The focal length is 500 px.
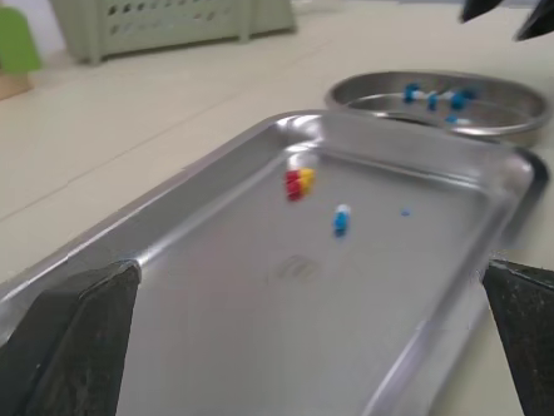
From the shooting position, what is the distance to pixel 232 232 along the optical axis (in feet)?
1.01

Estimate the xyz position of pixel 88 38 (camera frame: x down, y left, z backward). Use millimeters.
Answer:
(-223, 247, -651)

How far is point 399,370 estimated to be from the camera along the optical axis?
0.21m

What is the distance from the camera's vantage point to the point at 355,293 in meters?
0.25

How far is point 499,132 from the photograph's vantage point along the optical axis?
349 millimetres

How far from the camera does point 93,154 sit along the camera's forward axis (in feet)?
1.40

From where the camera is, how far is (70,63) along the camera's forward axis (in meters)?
0.69

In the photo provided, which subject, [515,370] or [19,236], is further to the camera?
[19,236]

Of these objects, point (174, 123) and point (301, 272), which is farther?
point (174, 123)

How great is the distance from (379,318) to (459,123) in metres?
0.23

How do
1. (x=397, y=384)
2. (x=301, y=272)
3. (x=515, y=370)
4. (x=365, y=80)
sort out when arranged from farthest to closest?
1. (x=365, y=80)
2. (x=301, y=272)
3. (x=397, y=384)
4. (x=515, y=370)

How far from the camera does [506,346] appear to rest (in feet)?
0.30

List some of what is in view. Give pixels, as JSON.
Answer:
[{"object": "tray", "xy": [245, 342]}]

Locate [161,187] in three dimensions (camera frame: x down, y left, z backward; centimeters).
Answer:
(-1.4, 7.4, -31.8)

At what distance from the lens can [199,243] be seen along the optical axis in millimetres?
303

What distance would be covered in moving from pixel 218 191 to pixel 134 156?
0.355 ft
